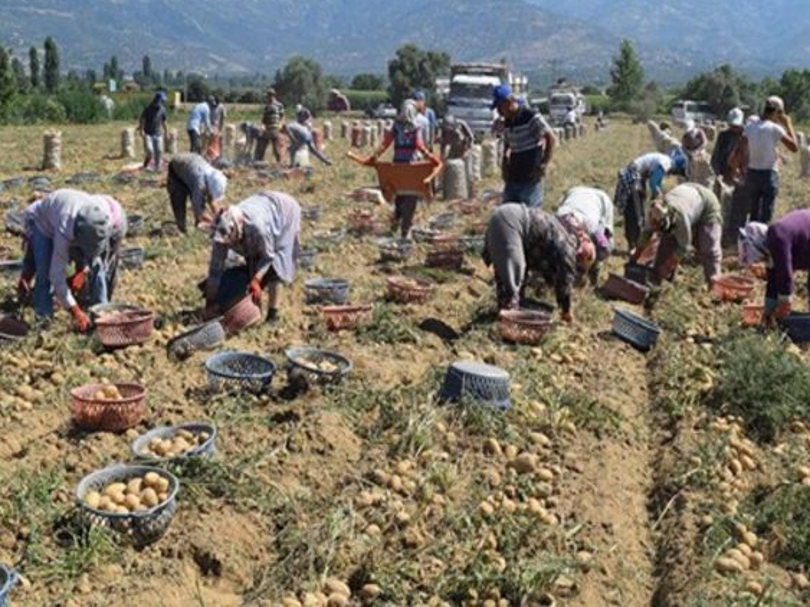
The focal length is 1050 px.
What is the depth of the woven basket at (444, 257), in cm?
1032.0
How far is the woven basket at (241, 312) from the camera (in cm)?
737.9
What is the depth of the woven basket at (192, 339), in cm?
707.4
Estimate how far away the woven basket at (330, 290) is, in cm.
876.6
